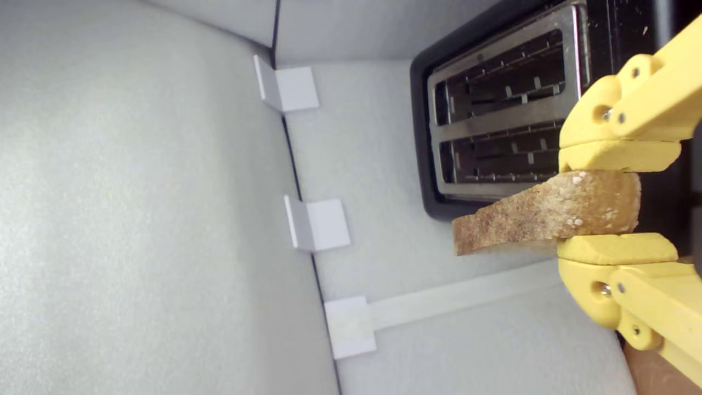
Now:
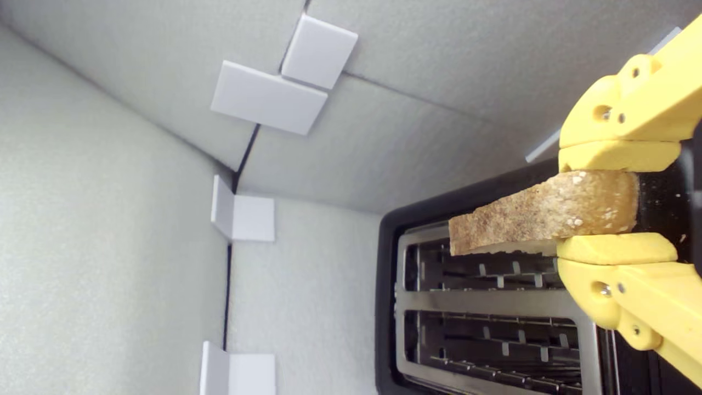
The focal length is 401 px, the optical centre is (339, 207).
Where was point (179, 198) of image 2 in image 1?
[230, 85]
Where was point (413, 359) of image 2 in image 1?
[451, 180]
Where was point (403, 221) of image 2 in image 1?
[430, 61]
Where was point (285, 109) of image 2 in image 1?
out of view
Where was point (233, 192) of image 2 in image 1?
[274, 68]
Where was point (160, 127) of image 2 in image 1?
[194, 22]
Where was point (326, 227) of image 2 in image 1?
[363, 83]
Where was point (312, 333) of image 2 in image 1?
[367, 177]
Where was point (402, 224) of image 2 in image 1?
[429, 64]
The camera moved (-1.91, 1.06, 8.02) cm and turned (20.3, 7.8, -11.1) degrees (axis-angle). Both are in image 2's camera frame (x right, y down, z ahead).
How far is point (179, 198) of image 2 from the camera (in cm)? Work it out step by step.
Same point in image 1: (230, 85)
Lens distortion: small
Corrected for the turn = (230, 85) rotated by (-20.3, -7.8, 11.1) degrees = (188, 204)
Disparity in x = 188 - 179 = 9 px, too small to triangulate
Estimated depth: about 50.1 cm
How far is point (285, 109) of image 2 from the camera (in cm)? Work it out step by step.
Same point in image 1: out of view, so can't triangulate
Estimated depth: about 48.6 cm
